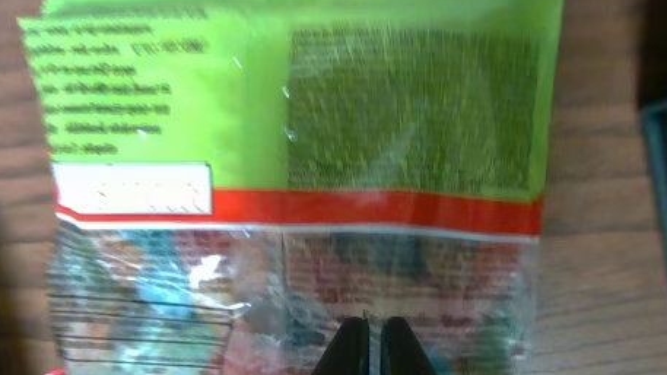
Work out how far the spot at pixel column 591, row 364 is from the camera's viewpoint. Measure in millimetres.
127 millimetres

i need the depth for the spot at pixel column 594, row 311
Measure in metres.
0.126 metres

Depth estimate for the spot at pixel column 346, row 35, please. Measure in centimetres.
11.9 centimetres

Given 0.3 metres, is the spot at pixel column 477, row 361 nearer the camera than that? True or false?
true

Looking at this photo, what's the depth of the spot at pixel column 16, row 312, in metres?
0.148 metres

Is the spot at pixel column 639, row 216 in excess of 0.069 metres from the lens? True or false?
true

